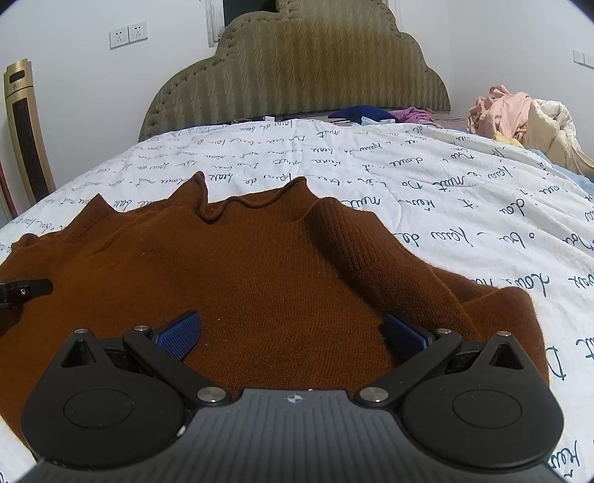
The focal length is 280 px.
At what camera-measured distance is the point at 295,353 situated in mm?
122

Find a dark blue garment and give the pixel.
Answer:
(358, 113)

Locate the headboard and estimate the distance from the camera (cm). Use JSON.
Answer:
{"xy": [297, 70], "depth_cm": 115.6}

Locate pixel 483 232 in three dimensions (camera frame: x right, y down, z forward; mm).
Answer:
(174, -15, 211)

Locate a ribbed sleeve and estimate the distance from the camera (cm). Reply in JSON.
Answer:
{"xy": [349, 242], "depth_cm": 18.3}

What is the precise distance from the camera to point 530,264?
0.164m

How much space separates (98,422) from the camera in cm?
3.7

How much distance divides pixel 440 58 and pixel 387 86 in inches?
29.11

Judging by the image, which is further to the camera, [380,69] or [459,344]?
[380,69]

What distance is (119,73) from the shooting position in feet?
2.688

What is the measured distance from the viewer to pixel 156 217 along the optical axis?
0.785 feet

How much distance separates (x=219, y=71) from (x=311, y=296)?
3.975ft

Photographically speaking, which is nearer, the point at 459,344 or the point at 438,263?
the point at 459,344

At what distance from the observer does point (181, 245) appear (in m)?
0.200

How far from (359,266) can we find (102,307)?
173 millimetres

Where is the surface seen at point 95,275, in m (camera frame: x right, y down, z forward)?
(-0.156, 0.022, 0.175)

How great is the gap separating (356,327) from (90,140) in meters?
1.295

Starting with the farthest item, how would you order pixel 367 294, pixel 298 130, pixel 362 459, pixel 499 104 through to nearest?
pixel 499 104 → pixel 298 130 → pixel 367 294 → pixel 362 459

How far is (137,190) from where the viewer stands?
13.70 inches

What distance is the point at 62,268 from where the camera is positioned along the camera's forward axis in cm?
17.9
